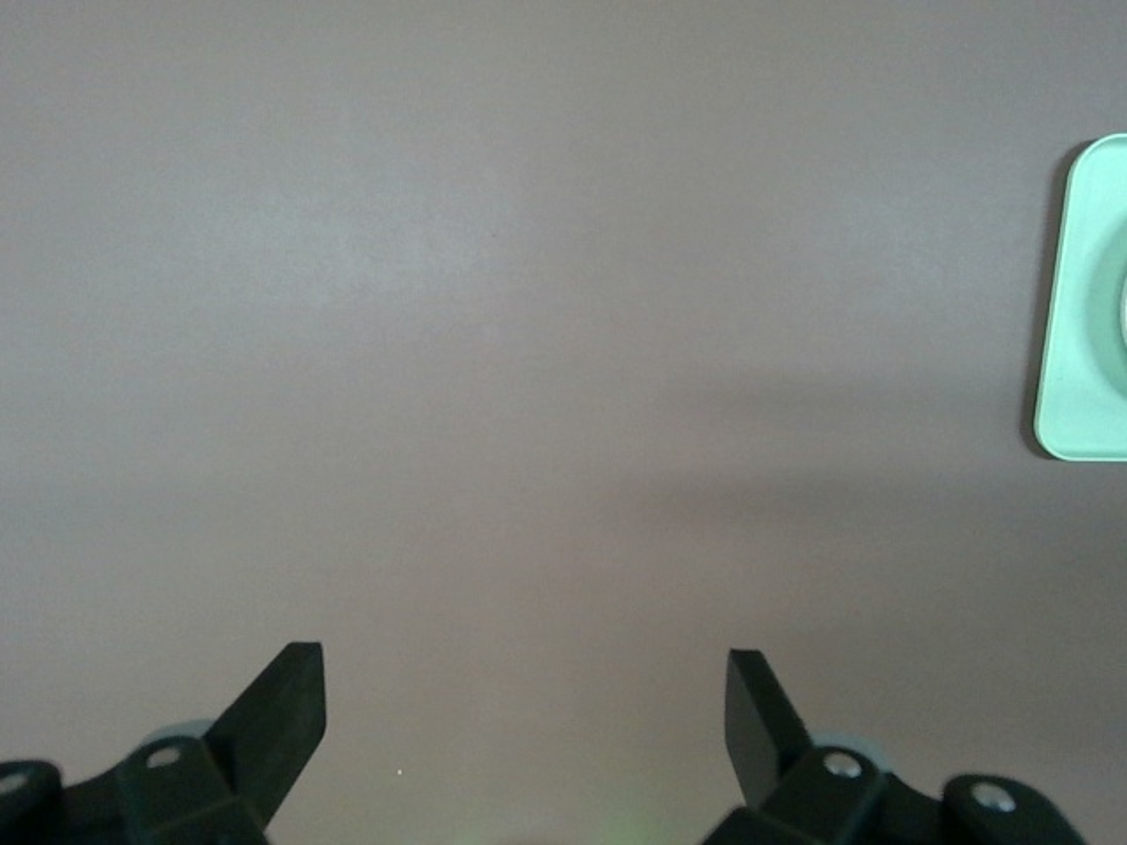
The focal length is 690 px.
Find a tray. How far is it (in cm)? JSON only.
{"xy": [1078, 317], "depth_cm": 56.7}
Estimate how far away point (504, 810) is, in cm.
66.6
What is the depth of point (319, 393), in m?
0.597
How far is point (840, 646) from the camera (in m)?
0.629
